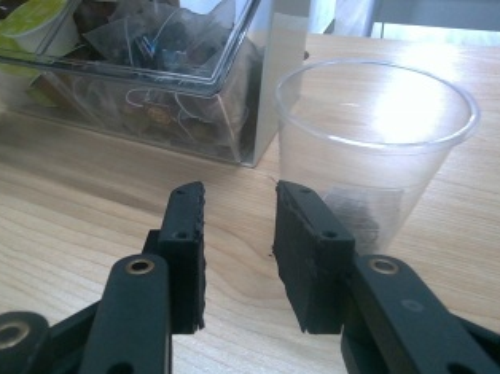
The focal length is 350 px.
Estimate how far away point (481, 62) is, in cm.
36.0
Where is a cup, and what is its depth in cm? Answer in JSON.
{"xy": [376, 118], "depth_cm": 15.1}
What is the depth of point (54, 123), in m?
0.314
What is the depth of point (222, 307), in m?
0.169
